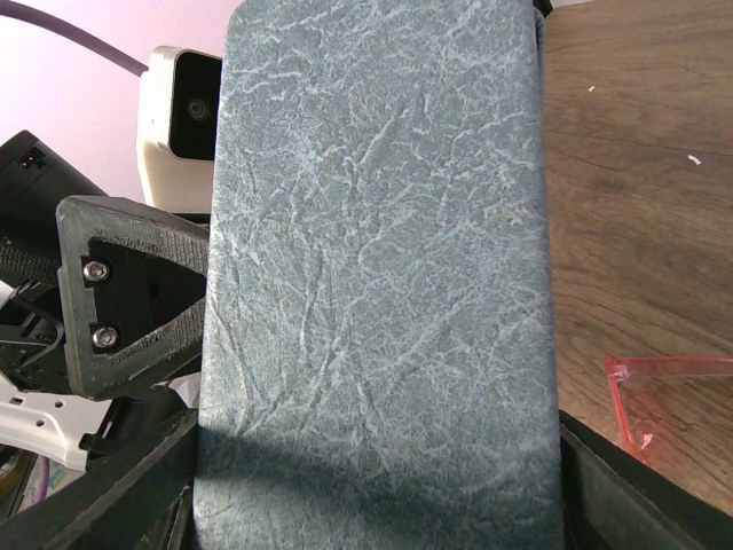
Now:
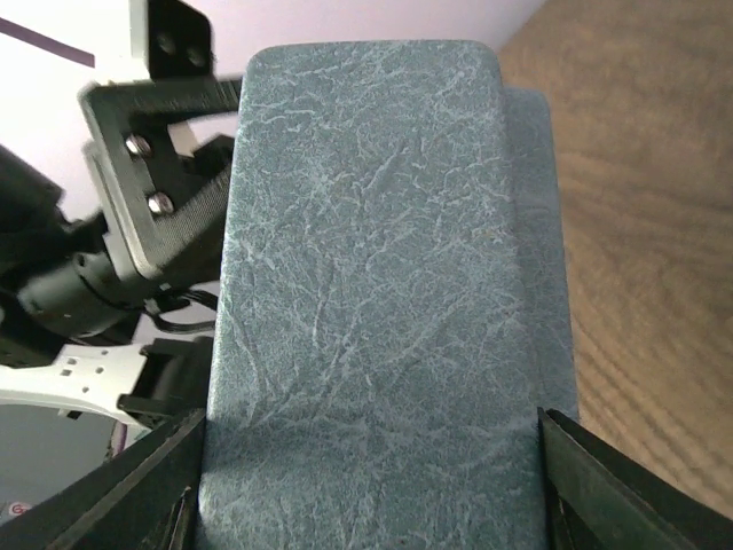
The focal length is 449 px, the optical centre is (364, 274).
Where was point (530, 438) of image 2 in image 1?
moved
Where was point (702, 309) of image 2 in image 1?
[559, 335]
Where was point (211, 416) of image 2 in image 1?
moved
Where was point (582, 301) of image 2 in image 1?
hidden
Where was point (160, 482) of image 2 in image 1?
on the gripper
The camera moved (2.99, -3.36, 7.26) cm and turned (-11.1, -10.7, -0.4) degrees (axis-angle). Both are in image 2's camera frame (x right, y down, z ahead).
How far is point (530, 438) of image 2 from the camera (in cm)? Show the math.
Match in image 1: it moved, so can't triangulate
Depth ≈ 8.0 cm
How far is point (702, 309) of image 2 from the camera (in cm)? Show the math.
Match in image 1: (559, 335)
Lens distortion: small
Without the rotation = (559, 335) rotated by (11.1, 10.7, 0.4) degrees = (667, 251)
Disparity in y = 251 - 309 = -58 px
Pixels from centre = 251 - 274 = -23 px
Depth = (focal length · move down - pixels from centre · move ahead) / disparity = (449 · (-3.36) - (-23) · 7.26) / (-58) = (-1508.64 - (-166.98)) / (-58) = -1341.66 / (-58) = 23.1 cm
